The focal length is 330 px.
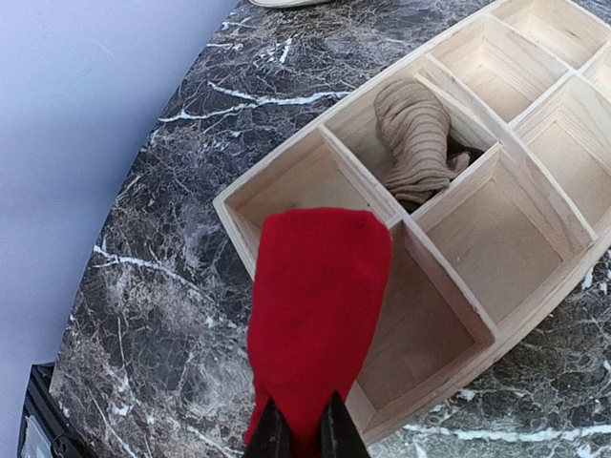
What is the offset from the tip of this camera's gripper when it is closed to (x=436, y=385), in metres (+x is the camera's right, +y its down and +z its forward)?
(0.059, 0.017, 0.035)

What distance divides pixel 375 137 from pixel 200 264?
6.37 inches

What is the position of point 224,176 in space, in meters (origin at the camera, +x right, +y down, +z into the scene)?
(-0.061, -0.045, 0.269)

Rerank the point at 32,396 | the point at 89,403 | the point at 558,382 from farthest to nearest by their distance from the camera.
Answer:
1. the point at 32,396
2. the point at 89,403
3. the point at 558,382

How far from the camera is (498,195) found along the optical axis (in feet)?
0.588

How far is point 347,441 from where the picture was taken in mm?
61

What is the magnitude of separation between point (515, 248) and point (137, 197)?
12.92 inches

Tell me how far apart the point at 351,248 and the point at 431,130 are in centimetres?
11.5

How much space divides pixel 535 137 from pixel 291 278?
0.657ft

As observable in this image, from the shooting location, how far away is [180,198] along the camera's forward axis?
281mm

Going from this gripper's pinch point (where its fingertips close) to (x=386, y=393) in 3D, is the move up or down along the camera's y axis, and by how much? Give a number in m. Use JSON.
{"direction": "down", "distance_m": 0.042}

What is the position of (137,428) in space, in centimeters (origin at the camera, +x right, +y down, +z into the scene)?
(-13.6, 16.9, 22.2)

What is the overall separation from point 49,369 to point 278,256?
0.416 meters

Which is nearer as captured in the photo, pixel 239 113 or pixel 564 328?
pixel 564 328

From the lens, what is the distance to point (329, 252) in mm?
88

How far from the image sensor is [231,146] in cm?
27.9

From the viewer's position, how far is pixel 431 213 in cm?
16.5

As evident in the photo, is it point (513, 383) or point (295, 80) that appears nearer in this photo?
point (513, 383)

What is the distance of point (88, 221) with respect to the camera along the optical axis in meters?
0.323

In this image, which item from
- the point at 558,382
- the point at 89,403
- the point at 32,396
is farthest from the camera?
the point at 32,396

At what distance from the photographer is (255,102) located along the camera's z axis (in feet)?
0.942

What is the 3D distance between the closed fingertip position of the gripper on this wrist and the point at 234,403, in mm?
138

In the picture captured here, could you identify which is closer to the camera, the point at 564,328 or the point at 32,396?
the point at 564,328

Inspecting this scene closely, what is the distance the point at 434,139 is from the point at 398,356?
0.405 feet

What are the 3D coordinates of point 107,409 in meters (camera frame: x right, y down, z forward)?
(-0.178, 0.168, 0.239)

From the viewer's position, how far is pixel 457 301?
5.73 inches

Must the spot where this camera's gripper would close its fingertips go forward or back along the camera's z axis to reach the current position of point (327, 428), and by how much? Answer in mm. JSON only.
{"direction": "back", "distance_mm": 23}
